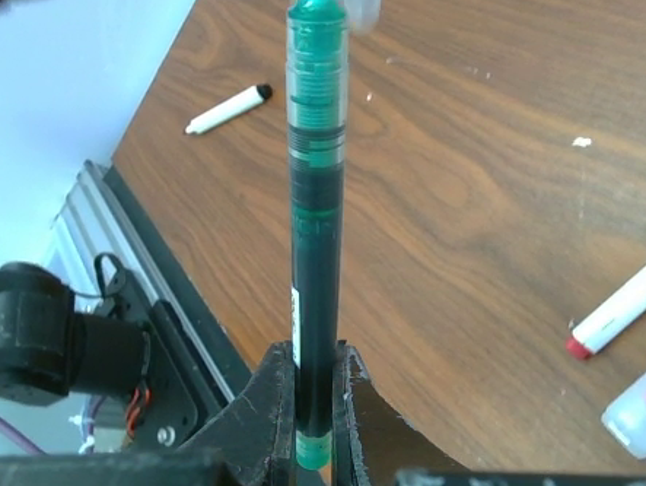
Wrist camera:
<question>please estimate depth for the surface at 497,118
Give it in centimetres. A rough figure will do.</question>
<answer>31cm.</answer>
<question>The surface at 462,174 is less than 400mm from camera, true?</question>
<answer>Yes.</answer>
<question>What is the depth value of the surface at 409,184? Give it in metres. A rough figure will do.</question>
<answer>0.34m.</answer>
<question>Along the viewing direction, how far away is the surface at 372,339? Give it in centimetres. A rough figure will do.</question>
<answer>33cm.</answer>
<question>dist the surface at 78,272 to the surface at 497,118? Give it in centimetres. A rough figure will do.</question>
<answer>47cm.</answer>
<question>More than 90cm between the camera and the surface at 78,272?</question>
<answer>No.</answer>
